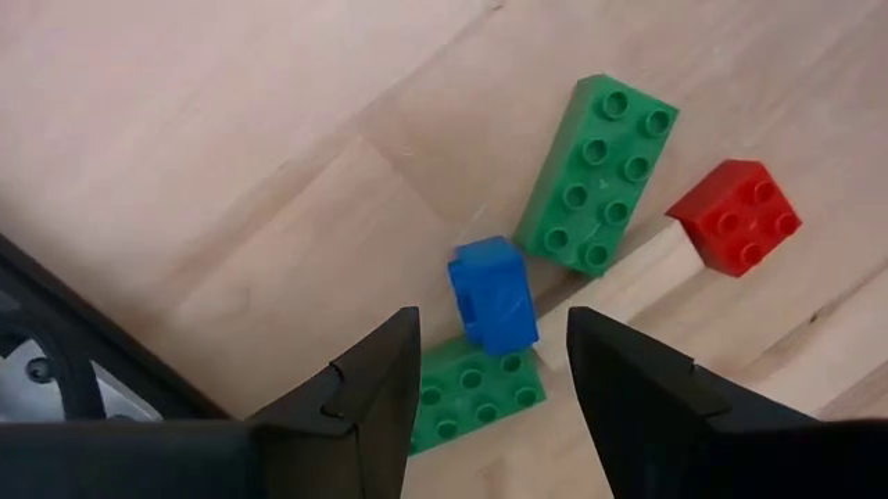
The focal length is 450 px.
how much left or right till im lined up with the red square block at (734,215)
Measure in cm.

Estimate: 9.4 cm right.

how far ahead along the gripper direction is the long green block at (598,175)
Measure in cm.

Around 5.7 cm forward.

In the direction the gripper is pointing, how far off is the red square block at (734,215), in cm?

The red square block at (734,215): 6.1 cm.

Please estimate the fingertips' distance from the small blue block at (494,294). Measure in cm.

3.9 cm in a straight line.

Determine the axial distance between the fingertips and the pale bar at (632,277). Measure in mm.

It's 60 mm.

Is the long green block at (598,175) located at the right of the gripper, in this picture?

yes

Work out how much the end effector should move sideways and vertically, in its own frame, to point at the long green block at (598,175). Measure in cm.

It's 4.1 cm right and 2.8 cm up.

